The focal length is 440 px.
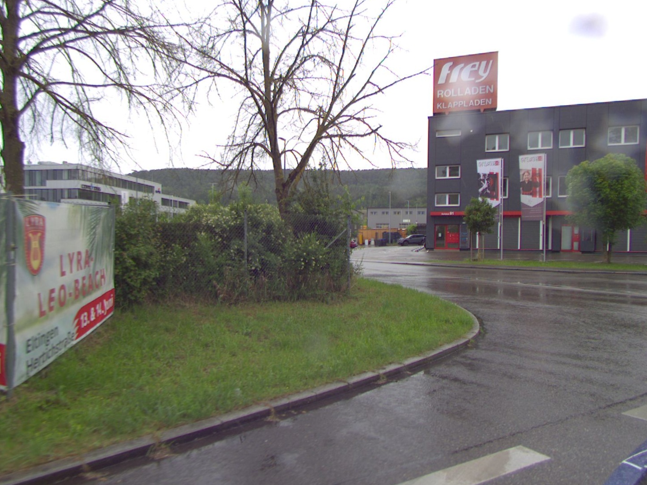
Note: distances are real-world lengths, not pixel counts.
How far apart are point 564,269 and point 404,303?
52.0 ft

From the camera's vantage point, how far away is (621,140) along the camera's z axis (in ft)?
127

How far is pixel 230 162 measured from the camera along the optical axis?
45.1ft

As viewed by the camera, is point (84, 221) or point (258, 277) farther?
point (258, 277)

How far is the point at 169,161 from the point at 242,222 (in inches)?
106

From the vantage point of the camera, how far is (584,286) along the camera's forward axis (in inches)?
625

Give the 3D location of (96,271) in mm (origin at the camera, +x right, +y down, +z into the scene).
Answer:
(-3333, 415, 6215)

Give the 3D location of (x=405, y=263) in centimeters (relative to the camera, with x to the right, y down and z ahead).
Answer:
(493, 123, 2758)

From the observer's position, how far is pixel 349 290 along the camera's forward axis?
1121 cm

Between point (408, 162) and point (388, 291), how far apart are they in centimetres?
352

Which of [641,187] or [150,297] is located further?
[641,187]

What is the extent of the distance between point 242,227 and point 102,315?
4.88 meters

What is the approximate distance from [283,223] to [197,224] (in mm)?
2987

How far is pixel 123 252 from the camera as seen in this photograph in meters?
7.71

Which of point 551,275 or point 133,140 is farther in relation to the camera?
point 551,275

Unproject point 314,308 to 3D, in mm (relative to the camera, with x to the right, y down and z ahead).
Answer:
(-193, 1313, 9130)

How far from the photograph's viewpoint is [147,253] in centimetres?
838

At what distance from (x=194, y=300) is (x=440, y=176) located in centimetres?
3703

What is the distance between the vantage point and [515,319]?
9.50m

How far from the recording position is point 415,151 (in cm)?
1117

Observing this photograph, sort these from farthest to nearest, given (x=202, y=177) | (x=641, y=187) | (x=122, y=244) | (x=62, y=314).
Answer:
(x=641, y=187), (x=202, y=177), (x=122, y=244), (x=62, y=314)

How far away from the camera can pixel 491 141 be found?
43.6m

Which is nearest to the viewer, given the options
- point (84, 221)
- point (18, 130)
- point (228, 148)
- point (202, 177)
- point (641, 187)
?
point (84, 221)
